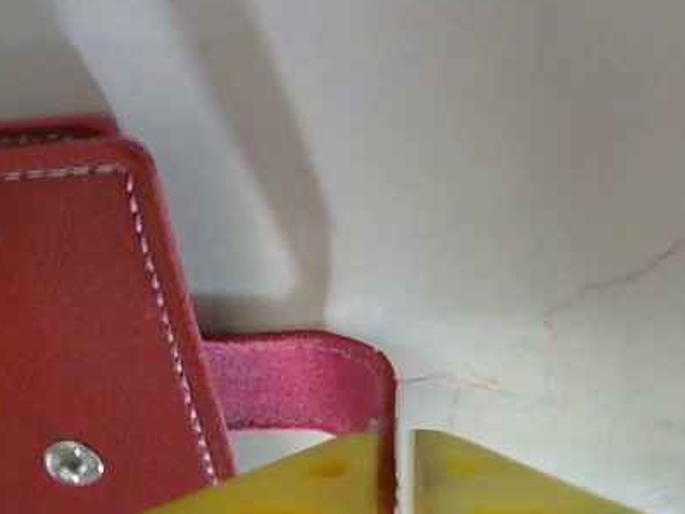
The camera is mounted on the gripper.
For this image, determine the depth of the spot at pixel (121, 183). ~9.0 centimeters
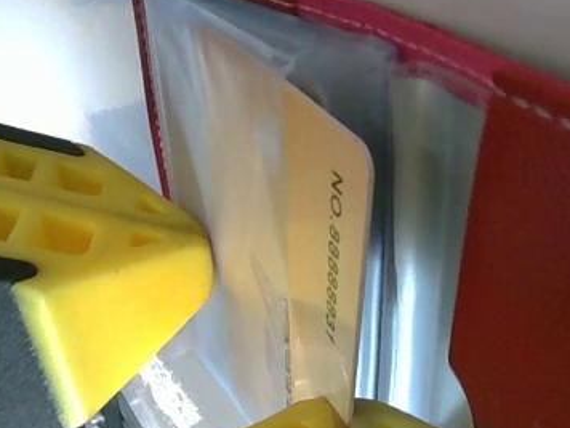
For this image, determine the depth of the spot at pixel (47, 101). ~29.1 centimeters
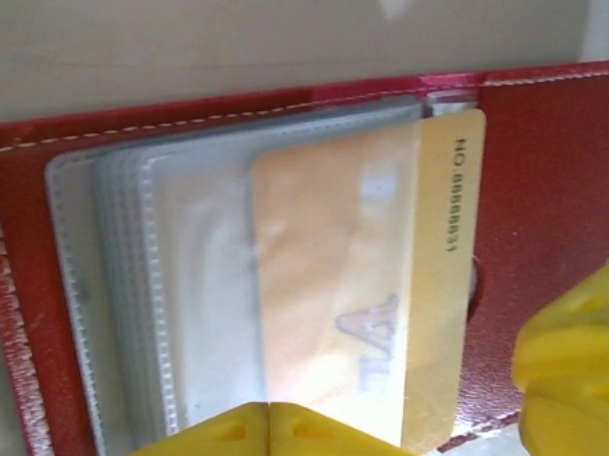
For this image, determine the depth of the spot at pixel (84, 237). ~8.2 centimeters
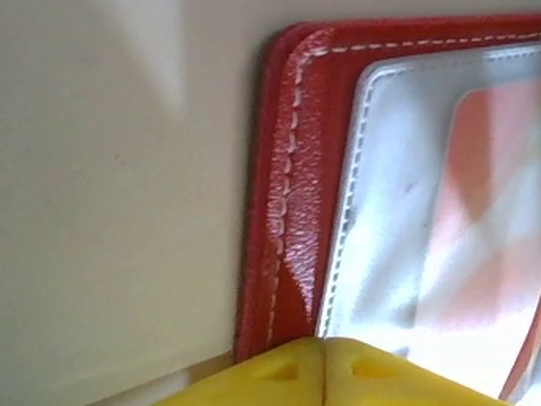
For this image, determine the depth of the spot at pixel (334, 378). ~7.9 centimeters
